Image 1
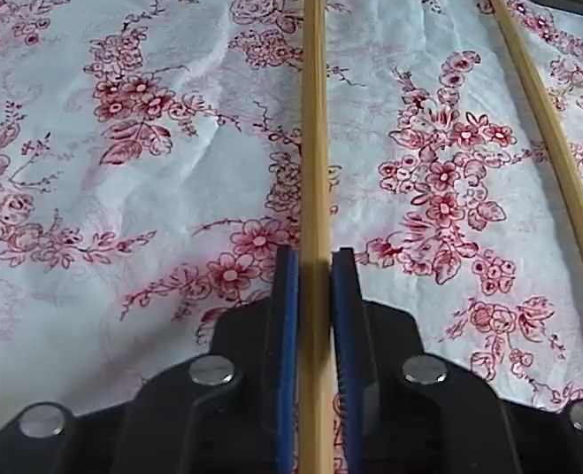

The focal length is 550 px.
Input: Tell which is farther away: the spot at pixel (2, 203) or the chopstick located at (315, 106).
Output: the chopstick located at (315, 106)
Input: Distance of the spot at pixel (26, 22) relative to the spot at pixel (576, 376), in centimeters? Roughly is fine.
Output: around 20 cm
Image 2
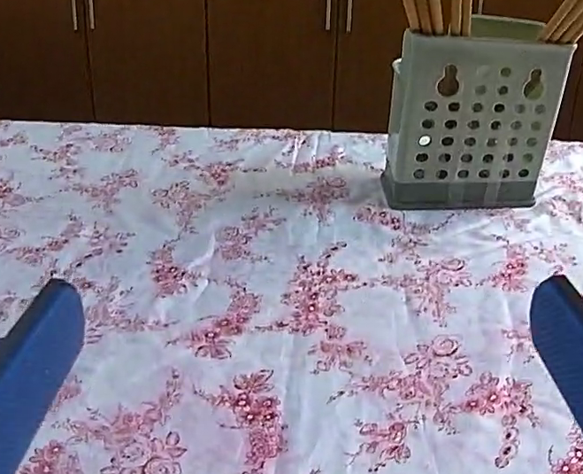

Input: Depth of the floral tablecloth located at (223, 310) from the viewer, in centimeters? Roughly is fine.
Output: around 33 cm
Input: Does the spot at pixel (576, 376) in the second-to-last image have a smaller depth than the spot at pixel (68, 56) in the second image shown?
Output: yes
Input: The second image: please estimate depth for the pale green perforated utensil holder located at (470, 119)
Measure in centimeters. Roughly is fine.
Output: around 38 cm
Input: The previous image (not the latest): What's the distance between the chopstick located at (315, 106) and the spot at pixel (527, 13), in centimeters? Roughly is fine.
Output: around 12 cm
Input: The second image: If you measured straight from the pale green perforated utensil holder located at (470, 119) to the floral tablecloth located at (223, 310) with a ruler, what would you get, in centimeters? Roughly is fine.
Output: around 22 cm
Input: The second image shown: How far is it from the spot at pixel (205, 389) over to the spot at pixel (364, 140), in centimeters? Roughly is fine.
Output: around 32 cm
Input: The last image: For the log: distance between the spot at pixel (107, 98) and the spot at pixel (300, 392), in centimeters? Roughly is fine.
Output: around 151 cm
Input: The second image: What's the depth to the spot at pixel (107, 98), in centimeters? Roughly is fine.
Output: around 158 cm
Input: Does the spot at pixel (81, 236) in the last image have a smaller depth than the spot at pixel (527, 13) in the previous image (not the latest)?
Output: no
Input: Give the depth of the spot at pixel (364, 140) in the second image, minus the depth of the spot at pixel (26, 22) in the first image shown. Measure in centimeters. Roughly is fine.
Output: 36 cm
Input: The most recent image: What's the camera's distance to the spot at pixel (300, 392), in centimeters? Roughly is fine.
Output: around 28 cm
